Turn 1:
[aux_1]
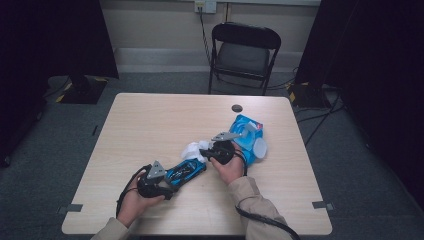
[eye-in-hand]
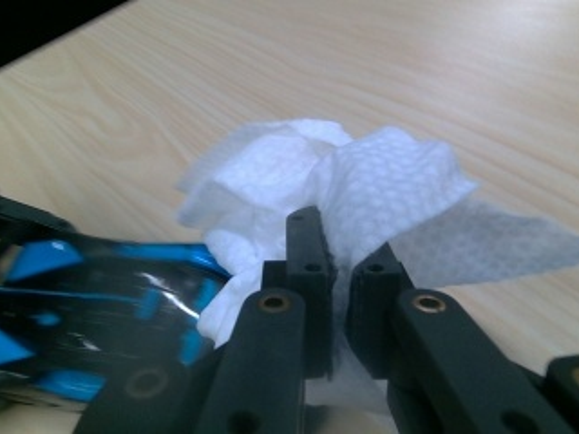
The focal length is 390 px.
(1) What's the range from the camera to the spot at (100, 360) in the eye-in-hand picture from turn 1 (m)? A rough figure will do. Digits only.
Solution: 0.13
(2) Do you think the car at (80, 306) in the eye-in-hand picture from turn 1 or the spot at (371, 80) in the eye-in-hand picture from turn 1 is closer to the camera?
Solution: car at (80, 306) in the eye-in-hand picture from turn 1
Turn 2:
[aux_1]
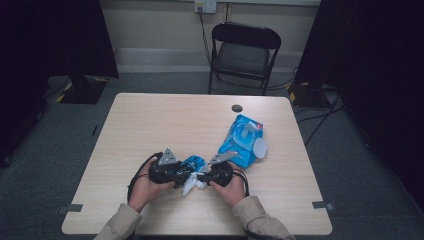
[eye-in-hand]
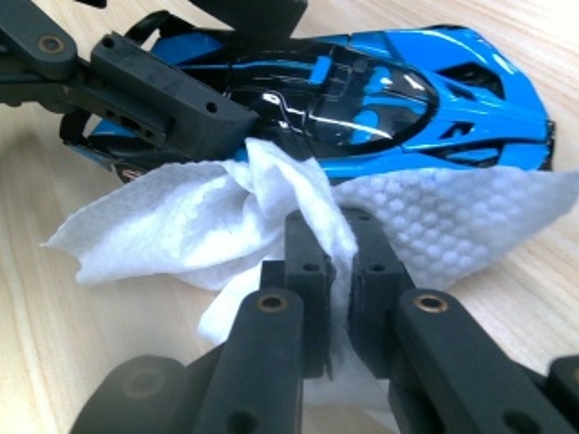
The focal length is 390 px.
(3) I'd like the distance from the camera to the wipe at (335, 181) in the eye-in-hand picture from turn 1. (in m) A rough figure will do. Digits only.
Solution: 0.10
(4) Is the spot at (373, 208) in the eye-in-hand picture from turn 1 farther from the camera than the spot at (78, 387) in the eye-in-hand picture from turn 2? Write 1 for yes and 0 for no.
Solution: 0
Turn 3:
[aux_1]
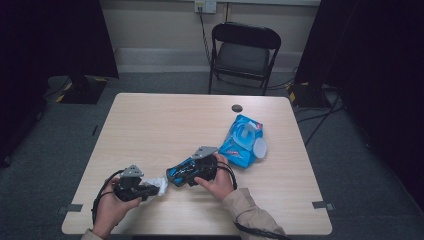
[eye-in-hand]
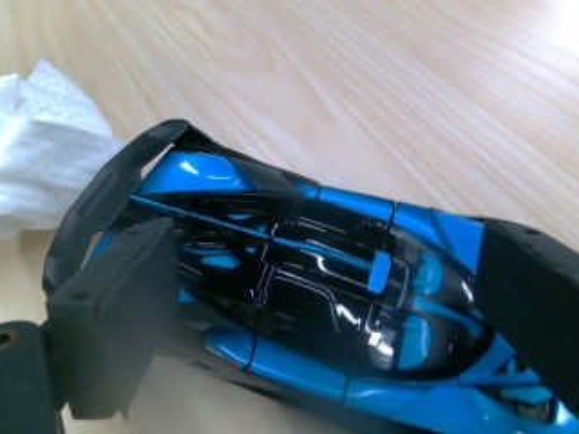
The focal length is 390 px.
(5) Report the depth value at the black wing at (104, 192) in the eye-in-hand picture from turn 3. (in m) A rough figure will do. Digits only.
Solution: 0.10
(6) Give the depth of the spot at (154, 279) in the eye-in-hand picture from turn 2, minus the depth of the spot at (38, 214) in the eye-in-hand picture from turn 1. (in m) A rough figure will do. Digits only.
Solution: -0.05
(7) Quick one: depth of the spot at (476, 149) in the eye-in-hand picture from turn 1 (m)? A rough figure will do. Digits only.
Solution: 0.19
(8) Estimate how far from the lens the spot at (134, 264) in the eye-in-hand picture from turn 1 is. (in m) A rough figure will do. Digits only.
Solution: 0.15
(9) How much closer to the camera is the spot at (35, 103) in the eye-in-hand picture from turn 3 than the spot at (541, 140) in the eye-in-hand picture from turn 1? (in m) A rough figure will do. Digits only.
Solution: 0.06
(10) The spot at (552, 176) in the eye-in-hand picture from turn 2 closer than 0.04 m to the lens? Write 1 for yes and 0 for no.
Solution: 0
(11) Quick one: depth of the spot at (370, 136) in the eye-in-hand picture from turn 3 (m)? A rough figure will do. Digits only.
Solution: 0.17
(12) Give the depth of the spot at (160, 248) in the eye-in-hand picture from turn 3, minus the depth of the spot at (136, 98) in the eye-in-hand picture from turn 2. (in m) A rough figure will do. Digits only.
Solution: -0.02
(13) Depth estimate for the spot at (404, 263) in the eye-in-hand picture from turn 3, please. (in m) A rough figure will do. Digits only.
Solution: 0.10
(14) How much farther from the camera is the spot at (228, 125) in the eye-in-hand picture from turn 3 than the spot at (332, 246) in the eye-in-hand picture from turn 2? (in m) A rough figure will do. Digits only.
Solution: 0.10
